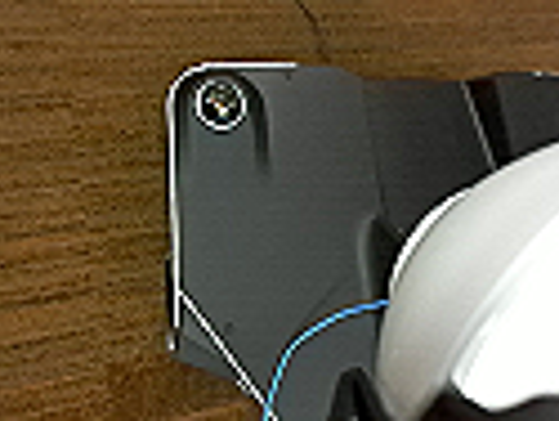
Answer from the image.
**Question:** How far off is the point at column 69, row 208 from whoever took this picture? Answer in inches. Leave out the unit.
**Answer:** 26.2

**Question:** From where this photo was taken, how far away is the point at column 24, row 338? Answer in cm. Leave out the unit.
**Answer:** 66.6

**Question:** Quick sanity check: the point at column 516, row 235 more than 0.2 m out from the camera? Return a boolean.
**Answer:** false

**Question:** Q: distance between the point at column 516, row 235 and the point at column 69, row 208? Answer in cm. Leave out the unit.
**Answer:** 68.2

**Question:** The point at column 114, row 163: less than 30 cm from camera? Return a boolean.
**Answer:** false

